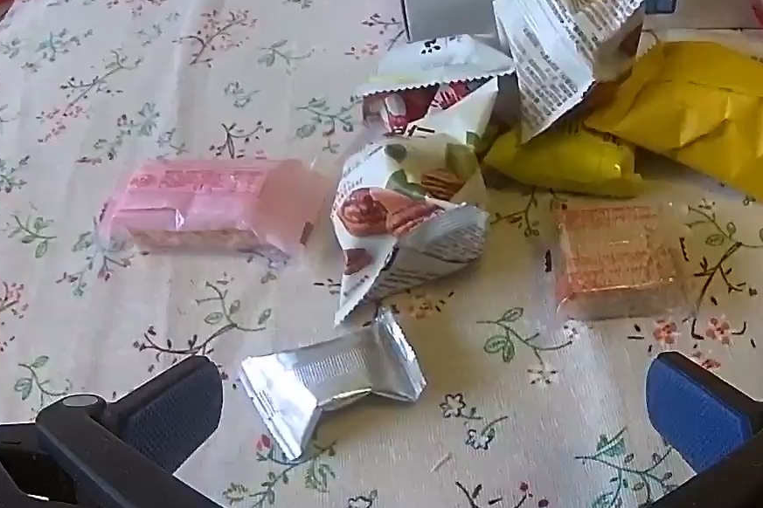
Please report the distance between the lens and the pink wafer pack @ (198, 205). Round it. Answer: Close to 25 centimeters.
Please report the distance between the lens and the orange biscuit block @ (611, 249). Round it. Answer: Close to 22 centimeters.
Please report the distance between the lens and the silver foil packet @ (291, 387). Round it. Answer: Close to 21 centimeters.
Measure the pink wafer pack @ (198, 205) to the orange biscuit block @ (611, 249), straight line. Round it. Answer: Close to 16 centimeters.
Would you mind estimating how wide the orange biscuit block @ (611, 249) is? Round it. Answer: Around 4 centimeters, I'd say.
